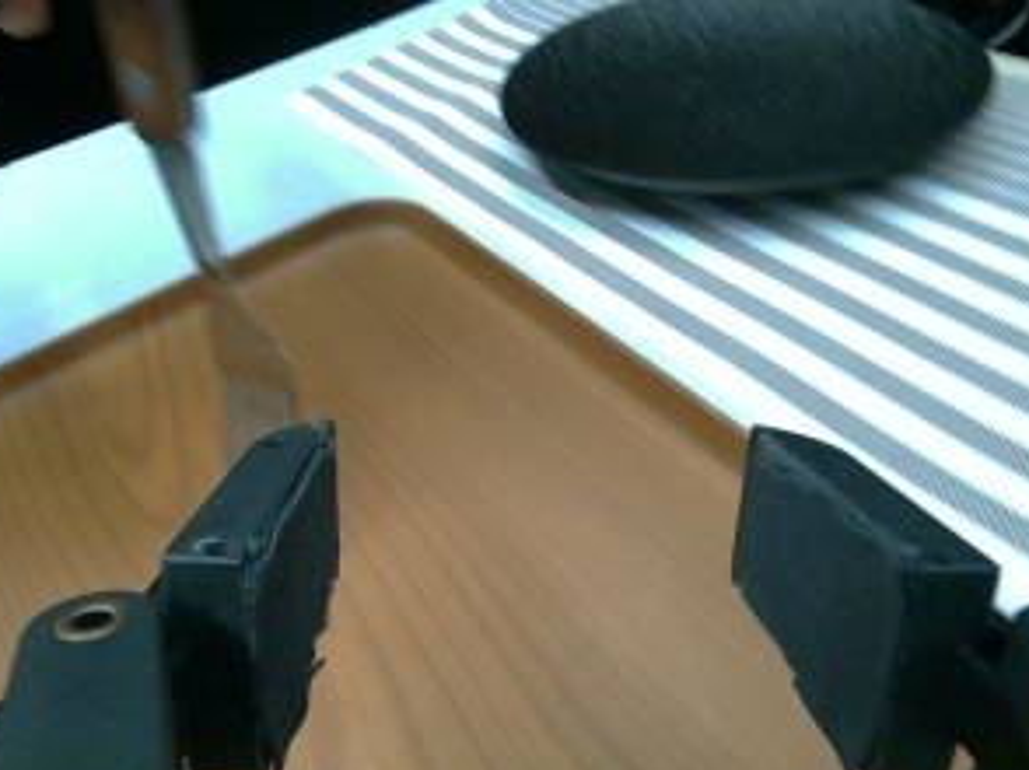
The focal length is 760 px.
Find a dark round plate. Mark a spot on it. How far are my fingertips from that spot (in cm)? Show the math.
Where the fingertips would meet: pixel (524, 464), depth ≈ 11.2 cm
Dark round plate: pixel (684, 96), depth ≈ 36.5 cm
Forward = object depth − fingertip depth = 36.5 − 11.2 = 25.3 cm
Right of the fingertips ≈ 9.7 cm
Down from the fingertips ≈ -16.2 cm
Total distance = √(forward² + right² + down²) = √(25.3² + 9.7² + (-16.2)²) = 31.6 cm
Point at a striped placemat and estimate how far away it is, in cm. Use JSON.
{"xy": [946, 316], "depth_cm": 25.2}
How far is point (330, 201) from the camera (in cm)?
36.0
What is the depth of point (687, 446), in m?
0.22
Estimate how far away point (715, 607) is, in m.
0.19
